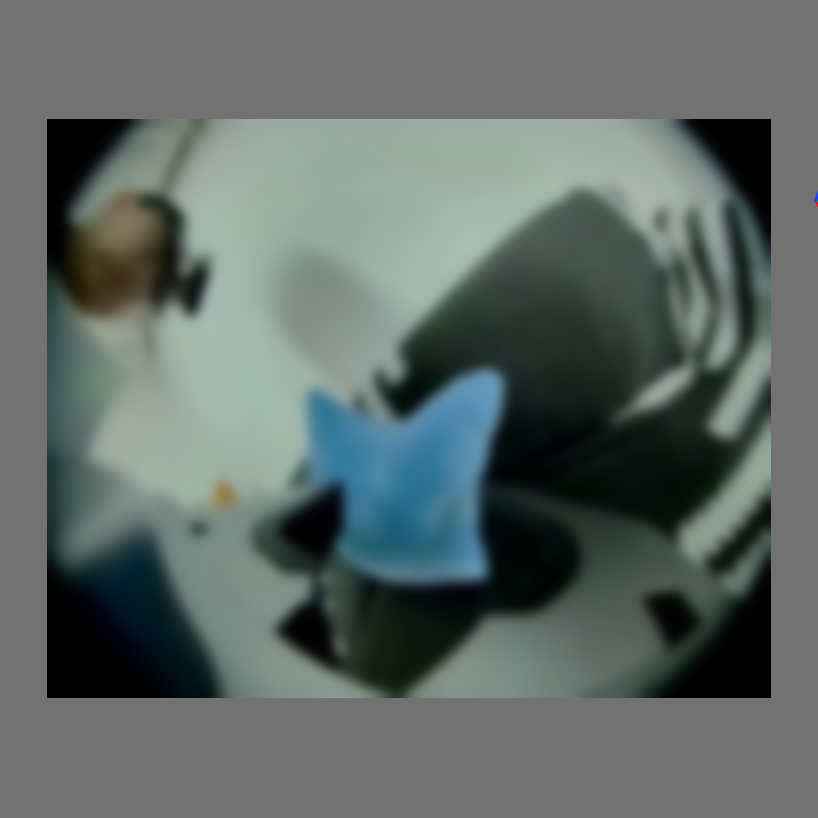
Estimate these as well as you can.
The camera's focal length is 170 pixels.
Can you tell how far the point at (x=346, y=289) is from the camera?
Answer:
About 27.5cm.
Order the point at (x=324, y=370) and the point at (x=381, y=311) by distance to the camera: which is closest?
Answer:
Going with the point at (x=381, y=311).
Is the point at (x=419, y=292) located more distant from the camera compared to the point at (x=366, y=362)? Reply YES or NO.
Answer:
NO
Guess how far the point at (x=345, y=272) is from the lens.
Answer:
Looks like 26.0cm.
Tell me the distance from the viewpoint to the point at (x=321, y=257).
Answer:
It's about 25.0cm away.
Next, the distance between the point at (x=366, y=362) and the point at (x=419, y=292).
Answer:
I get 16.5cm.
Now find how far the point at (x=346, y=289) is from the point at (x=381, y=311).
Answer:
Close to 8.4cm.
